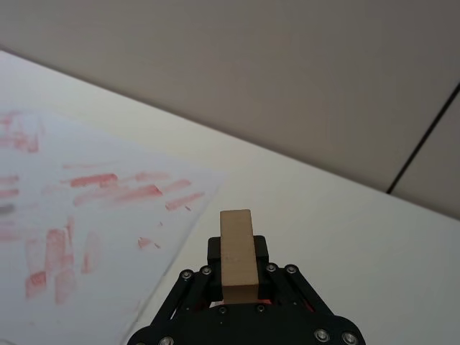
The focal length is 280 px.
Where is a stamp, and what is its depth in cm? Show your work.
Location: (236, 238)
Edge pixels: (220, 259), (256, 255)
Apparent span = √((256 − 220)² + (259 − 255)²) = 36 px
True span ≈ 1.8 cm
Depth = focal length × true span ÷ apparent span = 280 × 1.8 ÷ 36 = 14.0 cm
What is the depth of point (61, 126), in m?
0.339
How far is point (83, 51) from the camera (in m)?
0.440
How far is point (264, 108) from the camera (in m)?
0.371
